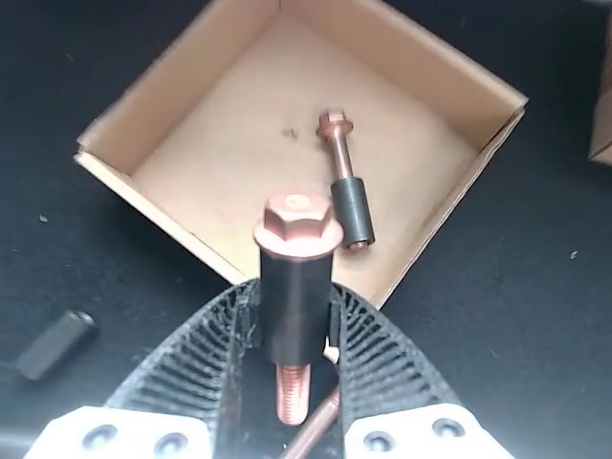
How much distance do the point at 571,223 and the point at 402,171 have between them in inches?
3.92

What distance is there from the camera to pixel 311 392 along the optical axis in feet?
0.718

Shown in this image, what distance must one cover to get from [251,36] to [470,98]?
138 mm

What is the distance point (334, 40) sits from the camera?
0.278 m

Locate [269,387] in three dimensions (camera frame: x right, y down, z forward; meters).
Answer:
(-0.025, 0.080, 0.219)

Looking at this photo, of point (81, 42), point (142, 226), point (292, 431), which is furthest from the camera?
point (81, 42)

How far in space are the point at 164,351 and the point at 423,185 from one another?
19.0cm

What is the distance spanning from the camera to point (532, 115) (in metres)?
0.267

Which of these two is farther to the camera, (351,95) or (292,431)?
(351,95)

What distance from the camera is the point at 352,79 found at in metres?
0.272

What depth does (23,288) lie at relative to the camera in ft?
0.769

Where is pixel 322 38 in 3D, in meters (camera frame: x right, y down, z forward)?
(0.003, -0.124, 0.282)

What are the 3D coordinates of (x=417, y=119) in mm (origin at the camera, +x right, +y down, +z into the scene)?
(61, -68, 264)

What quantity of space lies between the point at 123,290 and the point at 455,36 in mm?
257

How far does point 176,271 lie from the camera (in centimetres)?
23.7

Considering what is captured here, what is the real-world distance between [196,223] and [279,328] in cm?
13.8

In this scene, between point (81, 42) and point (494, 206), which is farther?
point (81, 42)

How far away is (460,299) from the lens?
23.3cm

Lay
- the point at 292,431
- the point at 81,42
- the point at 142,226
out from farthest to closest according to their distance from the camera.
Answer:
the point at 81,42 → the point at 142,226 → the point at 292,431

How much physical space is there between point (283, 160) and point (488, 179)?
0.121 m

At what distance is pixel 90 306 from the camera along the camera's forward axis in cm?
23.1

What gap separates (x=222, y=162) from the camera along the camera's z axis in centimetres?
25.4

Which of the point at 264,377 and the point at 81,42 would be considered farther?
the point at 81,42
